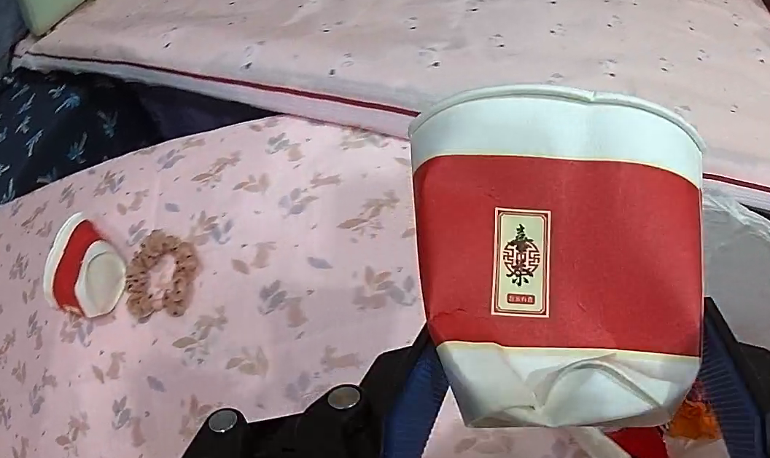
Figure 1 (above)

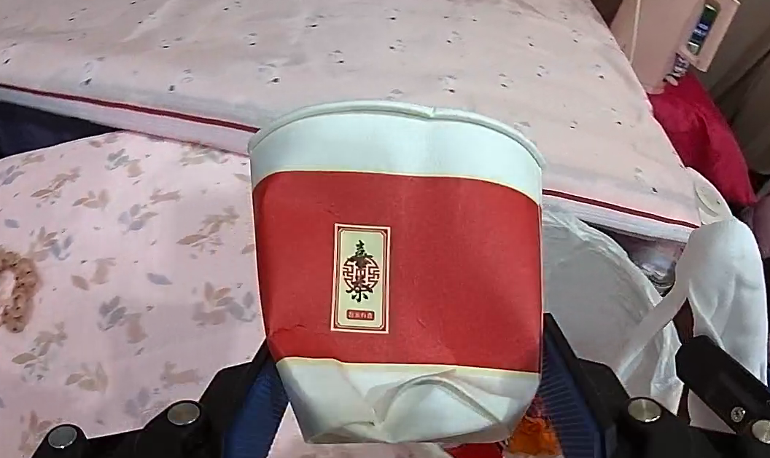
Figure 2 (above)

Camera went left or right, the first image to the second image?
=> Right.
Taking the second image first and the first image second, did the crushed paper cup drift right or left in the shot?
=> Right.
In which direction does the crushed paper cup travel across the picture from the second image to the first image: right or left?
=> Right.
